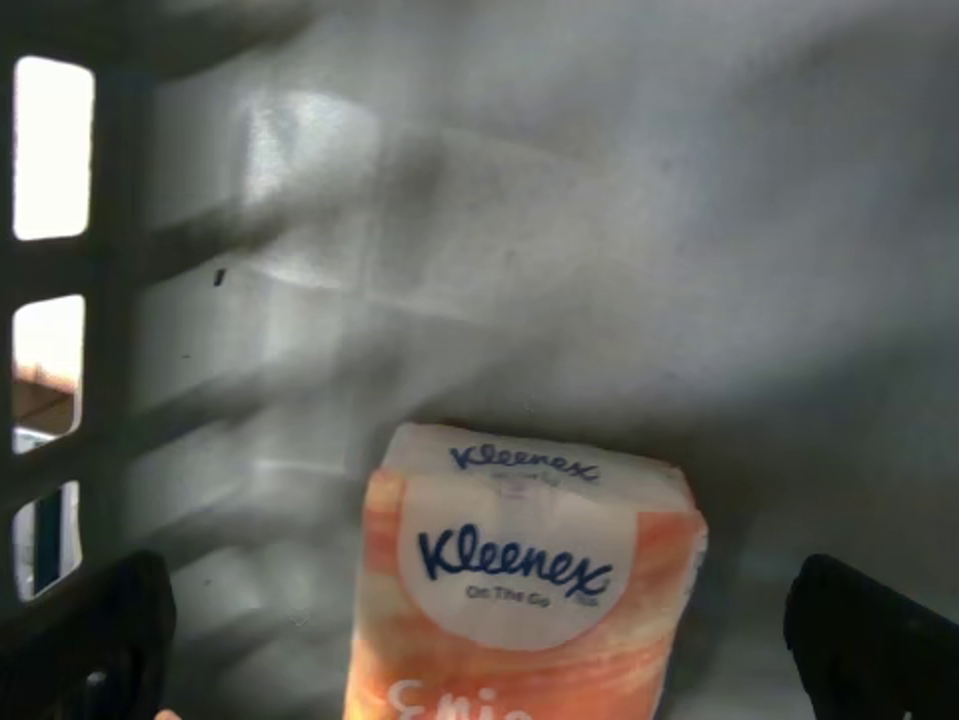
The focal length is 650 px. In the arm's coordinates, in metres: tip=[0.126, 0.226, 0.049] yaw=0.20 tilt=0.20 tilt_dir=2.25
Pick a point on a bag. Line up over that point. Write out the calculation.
Bag: pixel (534, 539)
Where the gripper would land: (470, 576)
Gap right in the picture ≈ 0.009 m
Gap up in the picture ≈ 0.006 m
Picture right, in the arm's axes = (cos(yaw), sin(yaw)) = (cos(0.20), sin(0.20)) = (0.980, 0.199)
Picture up, in the arm's axes = (-sin(yaw), cos(yaw)) = (-0.199, 0.980)
Move = gap right * picture right + gap up * picture up = 0.009 * (0.980, 0.199) + 0.006 * (-0.199, 0.980) = (0.008, 0.008) m
New position = tip + move = (0.126, 0.226) + (0.008, 0.008) = (0.134, 0.234) m
Length of the move = sqrt(0.008^2 + 0.008^2) = 0.011 m
Lined up already (within 0.02 m)? 0.011 < 0.02, so yes
